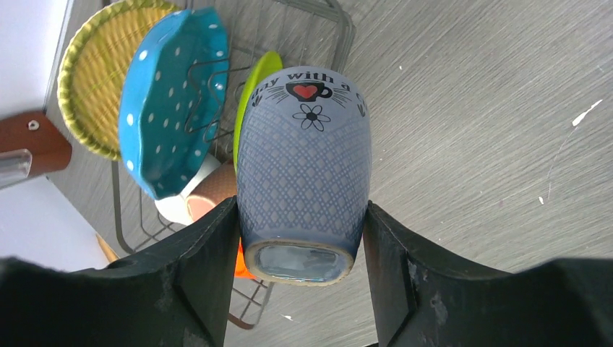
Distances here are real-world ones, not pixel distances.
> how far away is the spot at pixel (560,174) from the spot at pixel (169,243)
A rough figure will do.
14 inches
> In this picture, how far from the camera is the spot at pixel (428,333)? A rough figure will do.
3 inches
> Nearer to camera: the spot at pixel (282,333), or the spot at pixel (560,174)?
the spot at pixel (560,174)
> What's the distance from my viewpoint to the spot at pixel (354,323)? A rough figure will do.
19 inches
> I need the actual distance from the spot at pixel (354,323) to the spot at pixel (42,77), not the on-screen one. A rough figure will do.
28 inches
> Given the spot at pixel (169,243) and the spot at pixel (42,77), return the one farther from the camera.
the spot at pixel (42,77)
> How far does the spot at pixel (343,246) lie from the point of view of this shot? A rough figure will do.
5 inches
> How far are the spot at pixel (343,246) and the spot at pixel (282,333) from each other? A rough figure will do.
21 inches
